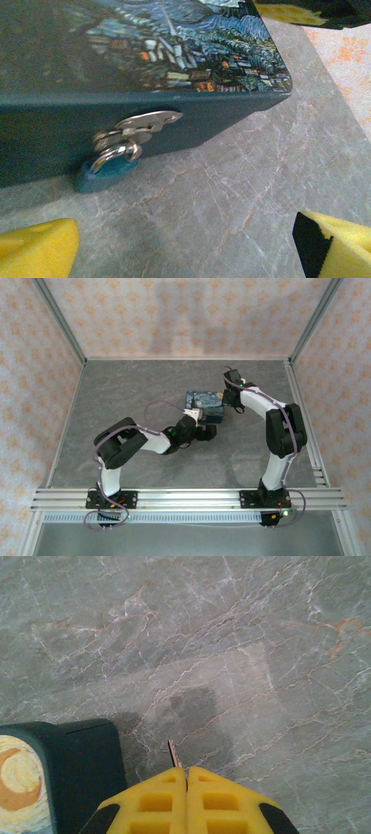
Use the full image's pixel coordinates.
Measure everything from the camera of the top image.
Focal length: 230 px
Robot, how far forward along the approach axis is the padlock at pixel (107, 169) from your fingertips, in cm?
~1.3 centimeters

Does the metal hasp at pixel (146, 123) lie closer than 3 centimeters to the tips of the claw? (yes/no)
no

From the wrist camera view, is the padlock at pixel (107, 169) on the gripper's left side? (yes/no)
yes

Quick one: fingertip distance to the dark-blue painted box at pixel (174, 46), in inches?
~2.7 inches

